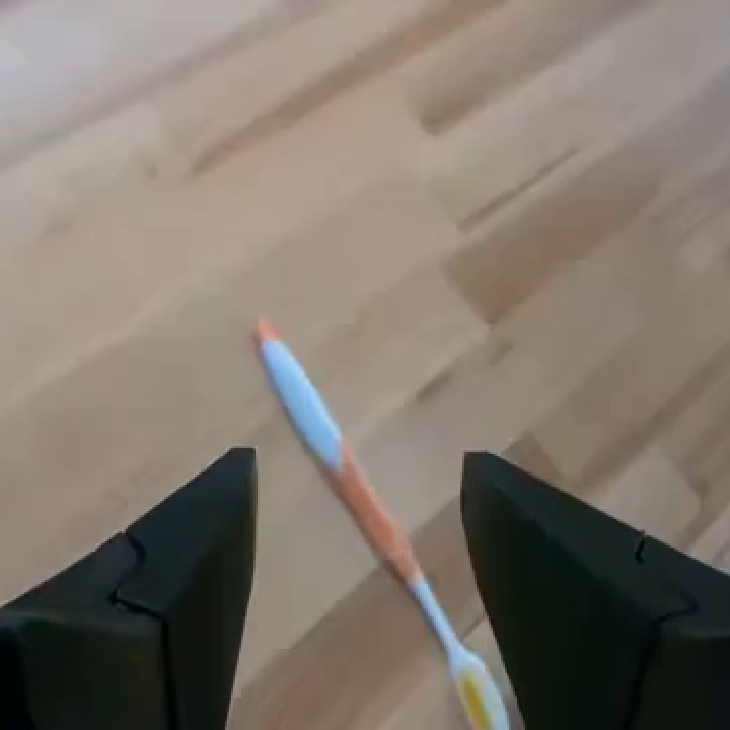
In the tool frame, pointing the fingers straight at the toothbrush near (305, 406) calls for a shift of 6 mm to the left and 54 mm down.
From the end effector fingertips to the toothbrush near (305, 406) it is 169 mm.
